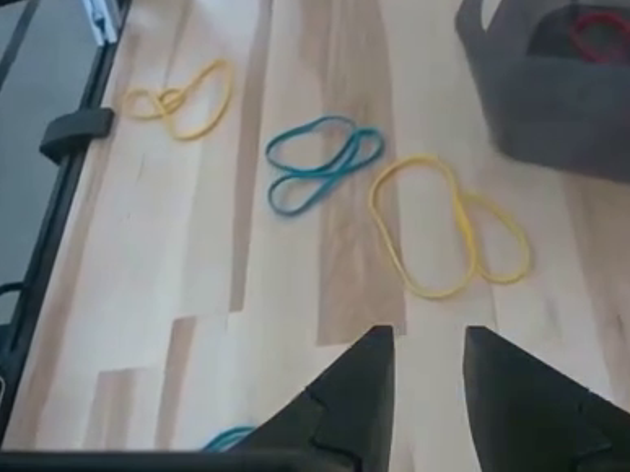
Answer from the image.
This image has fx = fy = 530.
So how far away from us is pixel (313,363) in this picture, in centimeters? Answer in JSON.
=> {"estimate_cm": 26.5}
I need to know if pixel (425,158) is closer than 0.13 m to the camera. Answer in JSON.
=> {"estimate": false}
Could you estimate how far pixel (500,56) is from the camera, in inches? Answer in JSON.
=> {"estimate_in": 8.6}
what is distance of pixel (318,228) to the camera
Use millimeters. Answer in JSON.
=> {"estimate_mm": 305}
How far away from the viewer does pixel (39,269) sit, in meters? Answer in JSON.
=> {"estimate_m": 0.369}
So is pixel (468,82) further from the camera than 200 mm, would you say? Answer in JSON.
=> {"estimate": true}
